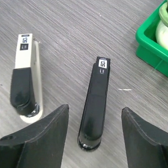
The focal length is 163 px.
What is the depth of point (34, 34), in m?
0.319
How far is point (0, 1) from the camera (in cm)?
34.4
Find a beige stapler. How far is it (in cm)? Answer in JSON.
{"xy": [25, 76], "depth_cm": 22.8}
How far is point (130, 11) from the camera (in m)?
0.364
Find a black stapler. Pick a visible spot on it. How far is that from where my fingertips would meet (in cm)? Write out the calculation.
Where the fingertips would meet: pixel (94, 109), depth ~ 14.9 cm
Black stapler: pixel (94, 102), depth ~ 21.4 cm
Forward = object depth - fingertip depth = 21.4 - 14.9 = 6.5 cm
Right of the fingertips ~ 0.0 cm
Down from the fingertips ~ -0.1 cm
Total distance = sqrt(forward**2 + right**2 + down**2) = sqrt(6.5**2 + 0.0**2 + (-0.1)**2) = 6.5 cm
